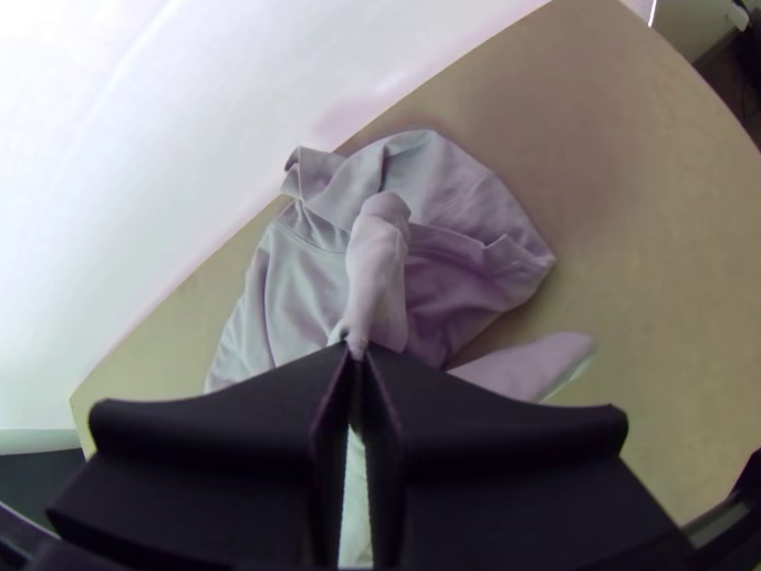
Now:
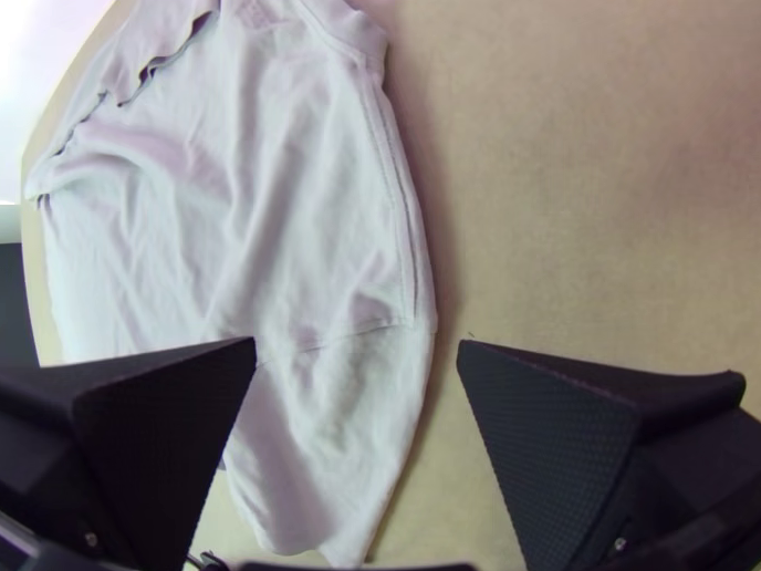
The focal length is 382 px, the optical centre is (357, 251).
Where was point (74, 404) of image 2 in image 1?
on the gripper
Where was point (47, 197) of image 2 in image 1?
hidden
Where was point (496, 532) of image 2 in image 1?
out of view
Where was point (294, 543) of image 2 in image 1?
out of view
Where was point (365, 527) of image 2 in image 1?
out of view
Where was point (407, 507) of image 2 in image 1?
out of view
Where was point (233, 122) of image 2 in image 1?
hidden
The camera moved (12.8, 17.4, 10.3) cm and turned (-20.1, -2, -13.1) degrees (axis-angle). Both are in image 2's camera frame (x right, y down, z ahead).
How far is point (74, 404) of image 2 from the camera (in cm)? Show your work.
In image 1: it moves with the camera, so can't triangulate
Depth ~ 4.2 cm
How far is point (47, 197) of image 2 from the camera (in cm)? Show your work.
In image 1: hidden, so can't triangulate
Depth ~ 47.5 cm
